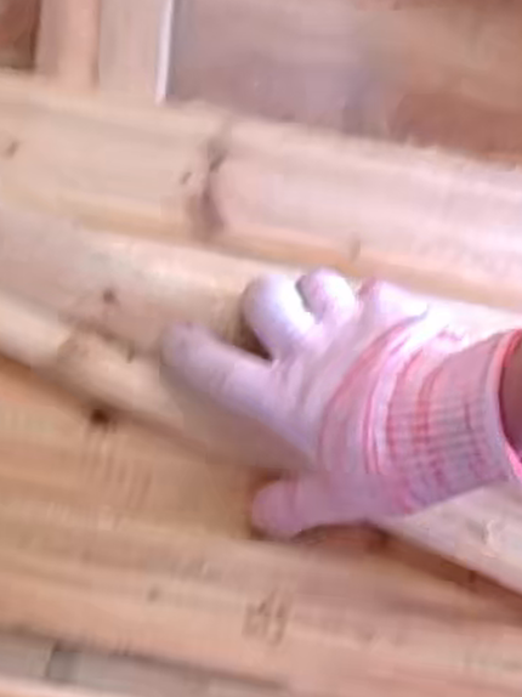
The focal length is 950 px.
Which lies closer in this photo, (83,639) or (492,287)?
(83,639)

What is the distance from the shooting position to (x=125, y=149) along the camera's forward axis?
20.15 inches

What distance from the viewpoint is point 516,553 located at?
0.47 m

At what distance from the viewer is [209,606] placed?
18.42 inches

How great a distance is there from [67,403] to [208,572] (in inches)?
4.39

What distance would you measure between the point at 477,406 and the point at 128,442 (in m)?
0.18

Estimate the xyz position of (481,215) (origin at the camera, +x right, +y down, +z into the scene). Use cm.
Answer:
(11.7, -7.0, 51.3)

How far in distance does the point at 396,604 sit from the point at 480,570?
4.5 centimetres

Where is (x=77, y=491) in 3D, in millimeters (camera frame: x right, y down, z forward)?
(-92, 72, 472)

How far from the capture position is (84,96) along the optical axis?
514mm

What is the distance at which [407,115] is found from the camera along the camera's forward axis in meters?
0.59

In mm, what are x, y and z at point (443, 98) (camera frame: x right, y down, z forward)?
(112, -153, 597)

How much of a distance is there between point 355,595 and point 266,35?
0.34m

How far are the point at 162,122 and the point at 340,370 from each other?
179mm

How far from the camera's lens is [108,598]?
466mm

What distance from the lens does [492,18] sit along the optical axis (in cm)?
60.5

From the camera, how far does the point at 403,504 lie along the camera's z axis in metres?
0.42

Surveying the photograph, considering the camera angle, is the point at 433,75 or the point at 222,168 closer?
the point at 222,168

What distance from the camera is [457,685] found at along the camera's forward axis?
1.529 feet

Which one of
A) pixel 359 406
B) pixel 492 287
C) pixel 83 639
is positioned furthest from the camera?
pixel 492 287

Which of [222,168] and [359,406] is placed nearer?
[359,406]

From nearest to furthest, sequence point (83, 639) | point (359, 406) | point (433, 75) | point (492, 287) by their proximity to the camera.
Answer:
point (359, 406), point (83, 639), point (492, 287), point (433, 75)

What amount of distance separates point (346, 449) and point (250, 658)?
12.5cm
